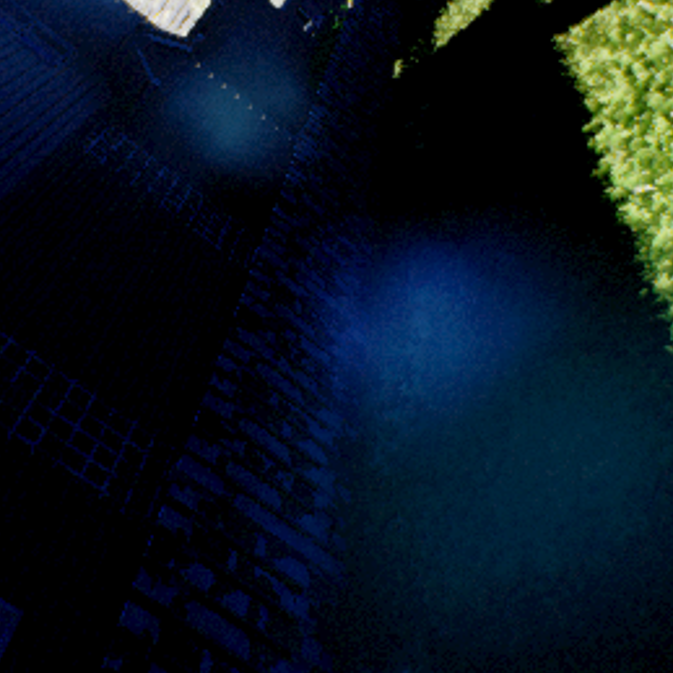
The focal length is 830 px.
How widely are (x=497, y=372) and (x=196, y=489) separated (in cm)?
189

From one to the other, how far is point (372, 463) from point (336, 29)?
23.6 meters

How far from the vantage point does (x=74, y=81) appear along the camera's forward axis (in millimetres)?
12857

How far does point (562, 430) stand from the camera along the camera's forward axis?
4.14m

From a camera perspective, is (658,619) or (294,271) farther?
(294,271)

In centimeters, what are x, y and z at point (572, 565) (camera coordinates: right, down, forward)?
(90, 84, 339)

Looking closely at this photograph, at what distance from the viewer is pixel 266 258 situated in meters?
7.18

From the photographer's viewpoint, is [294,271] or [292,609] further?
[294,271]

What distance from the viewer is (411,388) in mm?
6166

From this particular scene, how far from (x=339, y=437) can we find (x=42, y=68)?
9.17 m

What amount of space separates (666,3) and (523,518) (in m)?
4.52

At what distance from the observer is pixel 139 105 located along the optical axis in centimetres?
1286

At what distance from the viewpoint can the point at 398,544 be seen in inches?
191

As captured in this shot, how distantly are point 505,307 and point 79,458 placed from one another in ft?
16.5

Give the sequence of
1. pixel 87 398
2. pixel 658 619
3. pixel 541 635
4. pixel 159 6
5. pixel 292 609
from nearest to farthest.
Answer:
pixel 658 619 → pixel 541 635 → pixel 292 609 → pixel 87 398 → pixel 159 6

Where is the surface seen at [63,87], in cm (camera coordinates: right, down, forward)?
(-431, -395, 1255)

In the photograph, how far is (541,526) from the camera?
384 cm

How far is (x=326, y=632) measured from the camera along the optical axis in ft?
16.4

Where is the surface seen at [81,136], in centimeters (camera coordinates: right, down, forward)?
(-383, -303, 1205)

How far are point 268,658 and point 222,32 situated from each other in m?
16.8

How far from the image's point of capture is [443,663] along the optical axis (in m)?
3.97

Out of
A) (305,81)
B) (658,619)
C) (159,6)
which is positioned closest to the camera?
(658,619)

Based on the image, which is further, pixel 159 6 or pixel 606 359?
pixel 159 6
